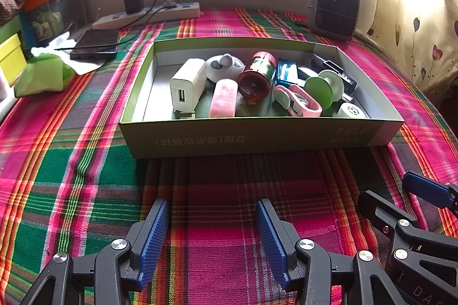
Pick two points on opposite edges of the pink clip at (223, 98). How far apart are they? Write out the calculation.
Actual span ≈ 1.8 cm
Edges: (212, 97), (236, 100)
Span in the image = √((236 − 212)² + (100 − 97)²) = 24 px
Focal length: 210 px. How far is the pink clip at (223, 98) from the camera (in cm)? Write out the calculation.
Depth = focal length × actual span ÷ span in the image = 210 × 1.8 ÷ 24 = 15.8 cm
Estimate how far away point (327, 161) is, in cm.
14.7
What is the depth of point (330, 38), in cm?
35.0
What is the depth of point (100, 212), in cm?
12.2
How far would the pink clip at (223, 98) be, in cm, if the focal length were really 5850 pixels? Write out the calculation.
Depth = focal length × actual span ÷ span in the image = 5850 × 1.8 ÷ 24 = 438.8 cm
